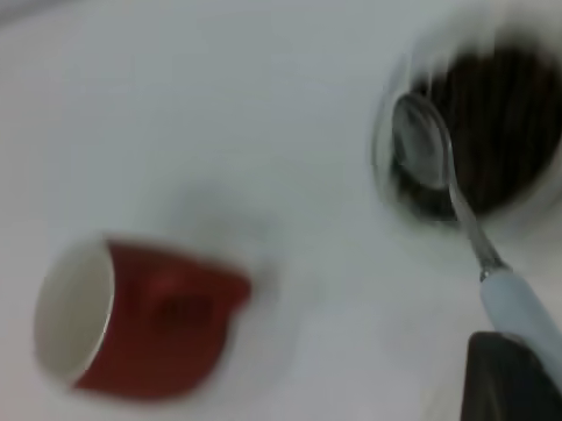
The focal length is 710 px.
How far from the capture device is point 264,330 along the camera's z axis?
0.412 metres

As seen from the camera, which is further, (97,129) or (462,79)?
(97,129)

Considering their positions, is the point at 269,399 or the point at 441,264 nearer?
the point at 441,264

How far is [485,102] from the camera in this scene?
28.5 centimetres

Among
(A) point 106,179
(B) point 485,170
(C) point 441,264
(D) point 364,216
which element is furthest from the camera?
(A) point 106,179

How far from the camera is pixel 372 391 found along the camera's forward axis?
358 mm

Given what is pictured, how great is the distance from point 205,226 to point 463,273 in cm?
18.6

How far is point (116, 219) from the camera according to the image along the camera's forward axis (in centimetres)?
53.2

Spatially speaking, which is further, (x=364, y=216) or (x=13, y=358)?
(x=13, y=358)

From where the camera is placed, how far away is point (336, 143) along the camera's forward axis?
1.339ft

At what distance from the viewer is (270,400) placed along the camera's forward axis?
398 mm

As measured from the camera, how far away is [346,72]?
1.364 ft

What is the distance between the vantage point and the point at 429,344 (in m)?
0.344

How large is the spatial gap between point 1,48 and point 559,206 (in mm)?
611

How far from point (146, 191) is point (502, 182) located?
30.3 centimetres

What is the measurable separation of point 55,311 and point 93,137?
21.3 cm

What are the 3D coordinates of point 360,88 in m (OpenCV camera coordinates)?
(0.045, -0.070, 0.406)

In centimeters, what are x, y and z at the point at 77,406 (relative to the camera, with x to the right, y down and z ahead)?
(-14.5, 13.9, 50.8)

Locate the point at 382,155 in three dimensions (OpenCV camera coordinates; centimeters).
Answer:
(5.5, -3.0, 38.5)

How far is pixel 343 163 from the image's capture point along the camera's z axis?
40.2 centimetres

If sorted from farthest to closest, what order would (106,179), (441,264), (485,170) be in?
(106,179) → (441,264) → (485,170)

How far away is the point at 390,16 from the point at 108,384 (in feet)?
0.840

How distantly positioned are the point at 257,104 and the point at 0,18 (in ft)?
1.408
